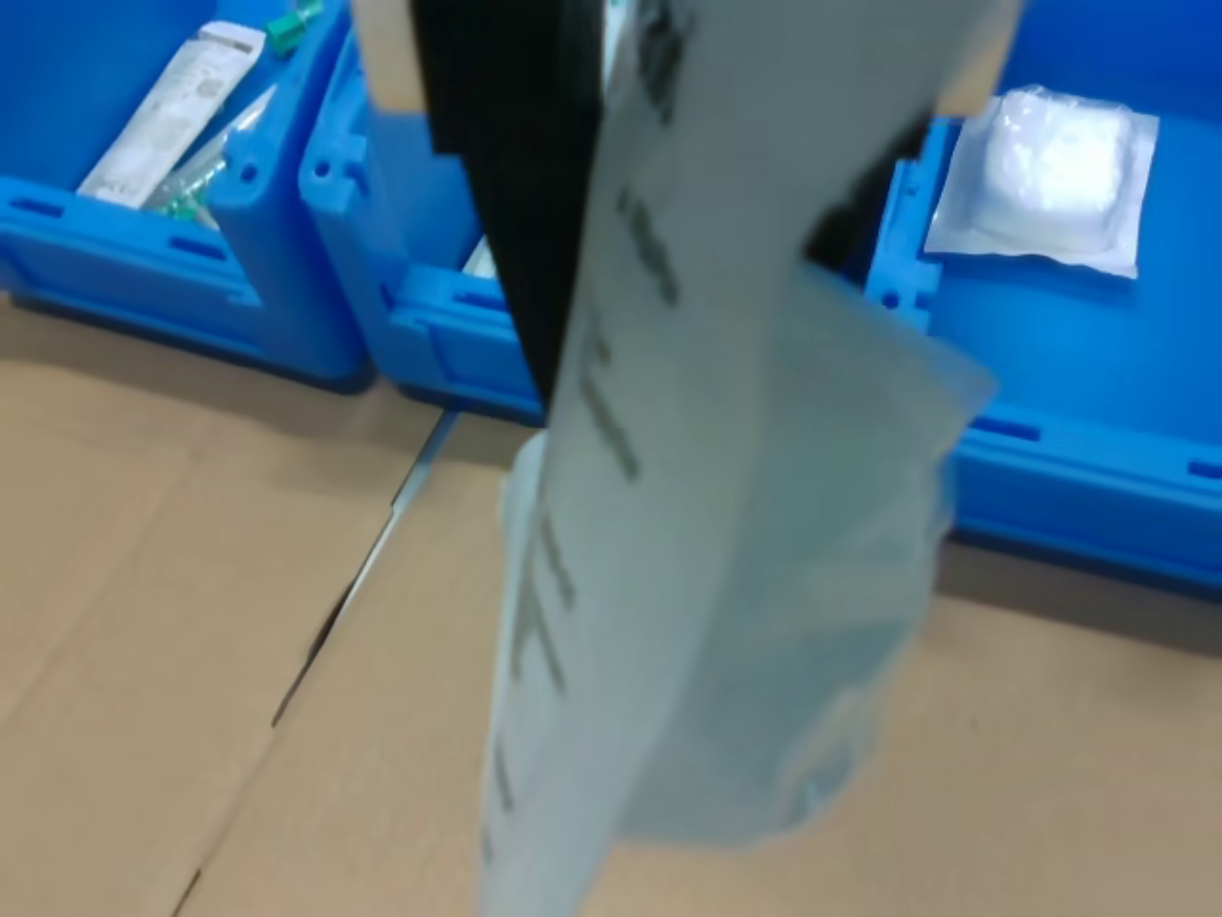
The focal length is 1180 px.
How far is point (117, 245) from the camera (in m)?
0.380
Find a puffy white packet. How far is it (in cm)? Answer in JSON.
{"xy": [1047, 167], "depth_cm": 41.7}
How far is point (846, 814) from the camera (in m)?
0.324
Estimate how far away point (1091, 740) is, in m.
0.337
